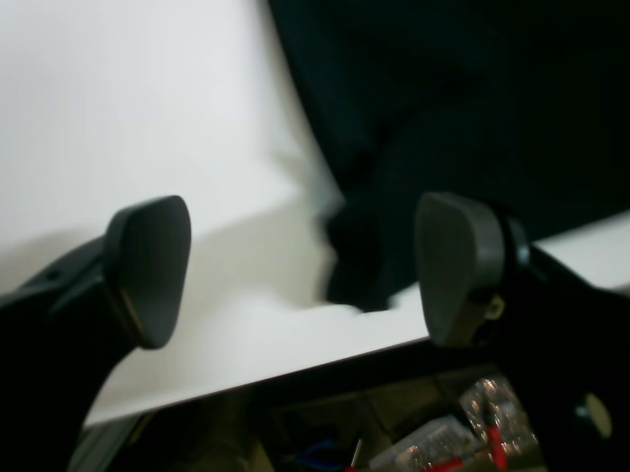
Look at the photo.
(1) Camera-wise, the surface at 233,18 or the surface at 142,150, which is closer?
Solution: surface at 233,18
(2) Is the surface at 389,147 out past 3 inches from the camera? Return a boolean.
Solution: True
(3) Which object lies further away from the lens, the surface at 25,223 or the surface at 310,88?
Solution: surface at 25,223
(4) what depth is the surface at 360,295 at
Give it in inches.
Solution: 7.6
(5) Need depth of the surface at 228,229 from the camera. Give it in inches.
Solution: 7.6
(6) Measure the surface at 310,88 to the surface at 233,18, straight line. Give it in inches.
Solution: 1.8
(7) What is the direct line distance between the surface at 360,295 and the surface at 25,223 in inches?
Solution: 8.0
